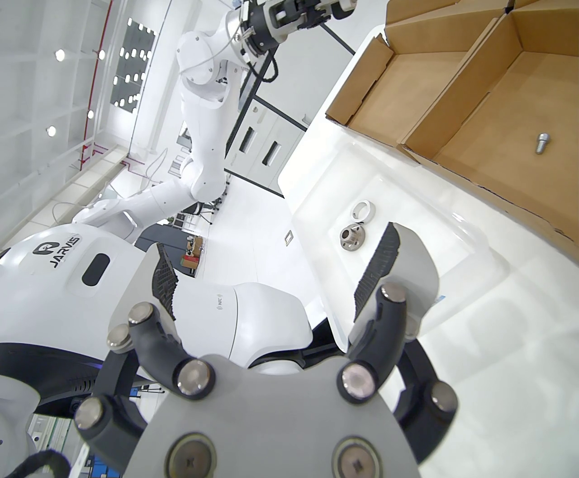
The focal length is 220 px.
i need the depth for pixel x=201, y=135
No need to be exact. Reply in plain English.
I'd estimate 0.45 m.
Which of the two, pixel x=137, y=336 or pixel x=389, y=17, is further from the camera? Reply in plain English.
Pixel x=389, y=17 is deeper.
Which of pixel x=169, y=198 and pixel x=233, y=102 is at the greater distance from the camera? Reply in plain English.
Pixel x=169, y=198, by depth.
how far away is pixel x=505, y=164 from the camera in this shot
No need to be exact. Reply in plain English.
Around 0.25 m.
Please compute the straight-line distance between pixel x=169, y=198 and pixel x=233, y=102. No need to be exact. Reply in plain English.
Close to 0.27 m.
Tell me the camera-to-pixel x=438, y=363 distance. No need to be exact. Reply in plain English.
Roughly 0.25 m from the viewpoint.
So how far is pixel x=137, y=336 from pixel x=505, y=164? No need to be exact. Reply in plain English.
Roughly 0.40 m.
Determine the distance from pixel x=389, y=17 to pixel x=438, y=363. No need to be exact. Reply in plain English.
Best guess: 0.71 m.
